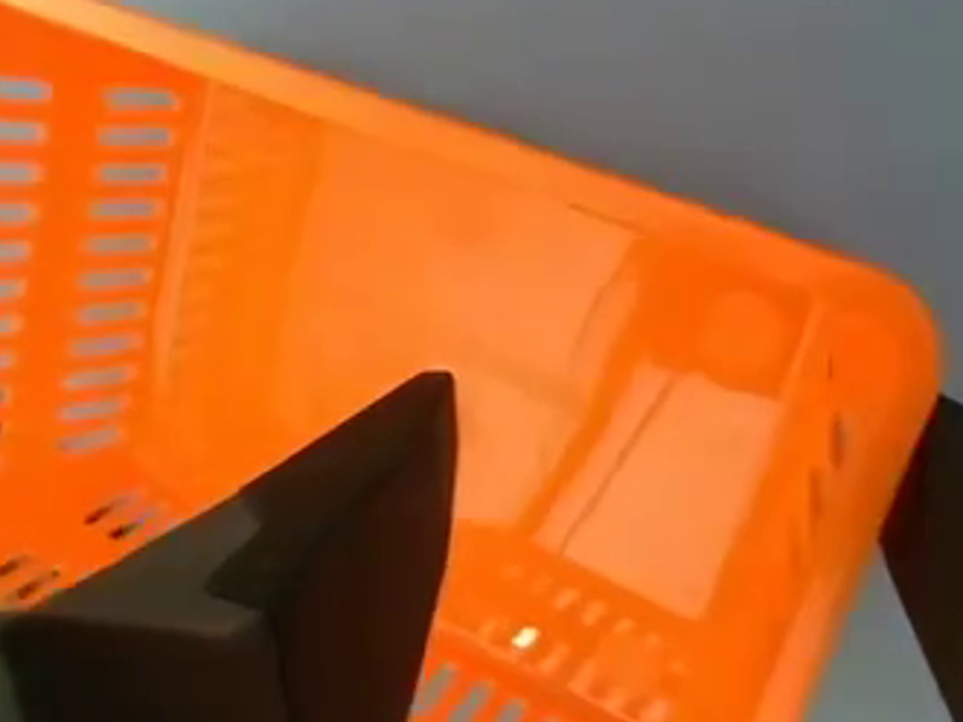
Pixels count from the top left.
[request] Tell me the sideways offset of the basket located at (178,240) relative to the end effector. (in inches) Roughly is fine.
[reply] Left by 3 in.
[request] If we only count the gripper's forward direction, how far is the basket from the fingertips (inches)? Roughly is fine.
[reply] Approx. 3 in.
